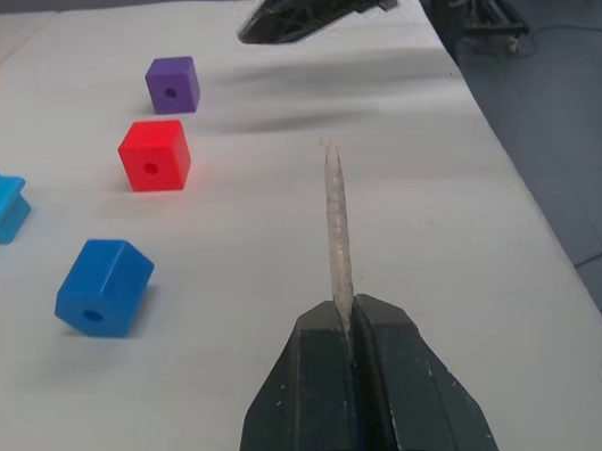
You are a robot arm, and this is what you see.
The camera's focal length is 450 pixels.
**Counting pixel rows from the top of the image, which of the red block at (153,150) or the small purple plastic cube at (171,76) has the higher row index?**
the red block

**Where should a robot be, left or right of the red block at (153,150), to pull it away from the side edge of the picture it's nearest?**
right

